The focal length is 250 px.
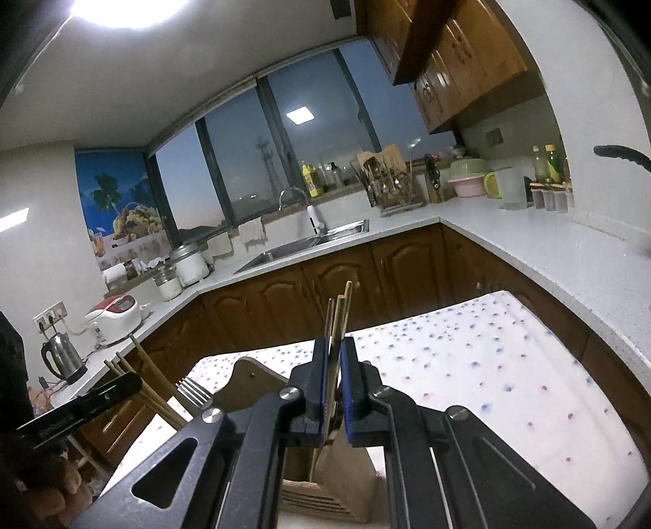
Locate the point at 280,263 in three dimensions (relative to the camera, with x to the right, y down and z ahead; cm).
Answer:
(-25.8, -8.0, 126.1)

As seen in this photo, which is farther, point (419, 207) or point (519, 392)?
point (419, 207)

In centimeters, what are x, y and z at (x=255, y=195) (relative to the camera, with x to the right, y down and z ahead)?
(-60.8, -68.1, 188.9)

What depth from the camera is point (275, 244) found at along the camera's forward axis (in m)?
1.813

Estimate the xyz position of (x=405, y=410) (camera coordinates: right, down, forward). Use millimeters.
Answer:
(23, 41, 68)

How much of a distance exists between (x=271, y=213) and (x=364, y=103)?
1.098 m

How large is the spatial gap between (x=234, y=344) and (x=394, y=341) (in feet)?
4.404

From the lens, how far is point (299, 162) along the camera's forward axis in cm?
176.2

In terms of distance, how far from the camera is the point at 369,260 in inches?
47.19

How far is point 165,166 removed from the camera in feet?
6.169

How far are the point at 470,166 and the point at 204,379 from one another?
5.322 feet

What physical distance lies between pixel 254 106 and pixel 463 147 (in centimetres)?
166.8

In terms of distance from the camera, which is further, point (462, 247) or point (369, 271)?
point (369, 271)

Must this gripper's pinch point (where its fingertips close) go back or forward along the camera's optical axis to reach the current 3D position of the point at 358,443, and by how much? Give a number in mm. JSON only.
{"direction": "back", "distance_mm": 63}

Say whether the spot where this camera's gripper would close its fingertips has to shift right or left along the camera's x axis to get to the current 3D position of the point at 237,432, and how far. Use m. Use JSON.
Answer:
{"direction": "left", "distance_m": 0.030}

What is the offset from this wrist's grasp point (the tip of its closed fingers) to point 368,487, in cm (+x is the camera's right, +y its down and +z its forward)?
(3.5, 16.4, 4.9)

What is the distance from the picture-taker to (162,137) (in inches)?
68.03

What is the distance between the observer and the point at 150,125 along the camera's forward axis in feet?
4.777

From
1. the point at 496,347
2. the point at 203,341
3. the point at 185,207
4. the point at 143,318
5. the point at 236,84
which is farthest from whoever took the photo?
the point at 185,207

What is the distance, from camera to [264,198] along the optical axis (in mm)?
1887

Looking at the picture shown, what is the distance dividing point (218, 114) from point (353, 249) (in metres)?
1.780

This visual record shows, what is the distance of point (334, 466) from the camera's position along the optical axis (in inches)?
5.25

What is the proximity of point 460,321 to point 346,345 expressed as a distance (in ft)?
1.284

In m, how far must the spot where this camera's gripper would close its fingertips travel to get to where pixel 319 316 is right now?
1.229

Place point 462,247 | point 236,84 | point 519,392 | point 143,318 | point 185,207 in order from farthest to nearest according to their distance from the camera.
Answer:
1. point 185,207
2. point 236,84
3. point 143,318
4. point 462,247
5. point 519,392

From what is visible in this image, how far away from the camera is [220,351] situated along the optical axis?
1.474 m
